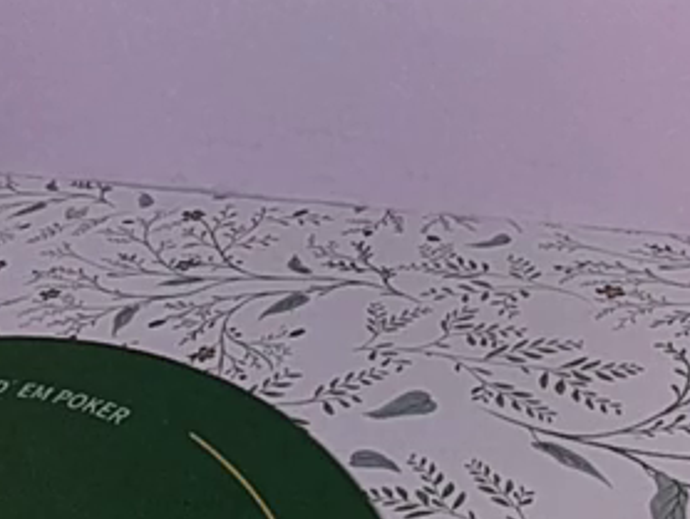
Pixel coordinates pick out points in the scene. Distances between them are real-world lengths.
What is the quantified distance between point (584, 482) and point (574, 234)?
0.222m

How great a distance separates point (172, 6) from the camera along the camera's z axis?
1.873ft

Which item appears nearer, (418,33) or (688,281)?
(688,281)

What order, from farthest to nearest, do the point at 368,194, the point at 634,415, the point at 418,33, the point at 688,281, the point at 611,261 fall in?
the point at 368,194, the point at 418,33, the point at 611,261, the point at 688,281, the point at 634,415

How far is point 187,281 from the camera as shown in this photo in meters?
0.510

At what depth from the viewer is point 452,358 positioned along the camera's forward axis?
40.7cm

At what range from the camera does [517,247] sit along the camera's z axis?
50.0 cm

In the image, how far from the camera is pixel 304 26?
0.536 meters

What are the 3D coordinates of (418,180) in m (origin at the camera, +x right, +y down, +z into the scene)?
(0.048, -0.052, 0.552)

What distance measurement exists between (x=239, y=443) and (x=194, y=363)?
0.251ft

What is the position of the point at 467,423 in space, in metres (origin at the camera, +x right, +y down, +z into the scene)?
(0.052, 0.071, 0.361)

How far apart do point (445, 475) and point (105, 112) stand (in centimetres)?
43.0

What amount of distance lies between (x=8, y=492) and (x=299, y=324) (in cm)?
17.7

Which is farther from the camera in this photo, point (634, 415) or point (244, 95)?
point (244, 95)

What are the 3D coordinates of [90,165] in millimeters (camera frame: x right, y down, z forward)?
(-210, -74, 673)

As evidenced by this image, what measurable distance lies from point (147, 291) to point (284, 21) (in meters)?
0.194

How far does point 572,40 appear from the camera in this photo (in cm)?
46.7

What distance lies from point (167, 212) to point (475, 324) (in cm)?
27.0

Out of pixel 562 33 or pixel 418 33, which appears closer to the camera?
pixel 562 33

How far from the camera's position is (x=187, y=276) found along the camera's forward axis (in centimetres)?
51.3

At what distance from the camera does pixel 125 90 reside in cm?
62.3

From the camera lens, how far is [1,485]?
35.3 cm

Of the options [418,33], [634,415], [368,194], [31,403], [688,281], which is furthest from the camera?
[368,194]
